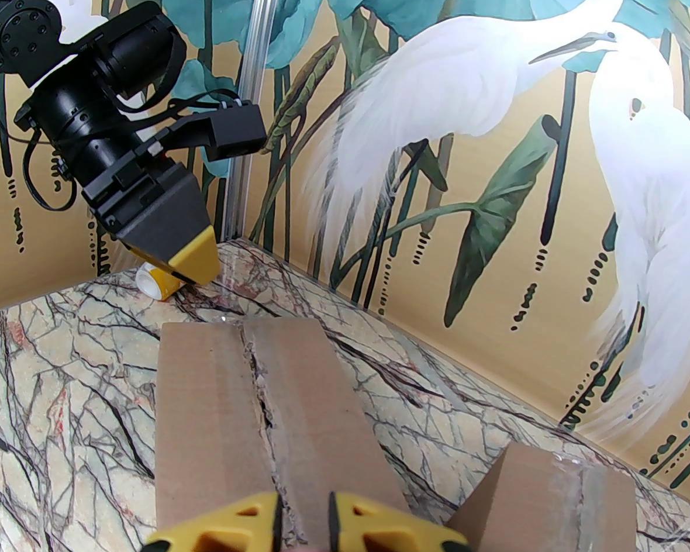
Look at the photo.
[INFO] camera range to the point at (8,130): 395 millimeters
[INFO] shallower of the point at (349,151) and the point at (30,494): the point at (30,494)
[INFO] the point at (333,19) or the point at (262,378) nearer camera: the point at (262,378)
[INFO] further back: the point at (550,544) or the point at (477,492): the point at (477,492)
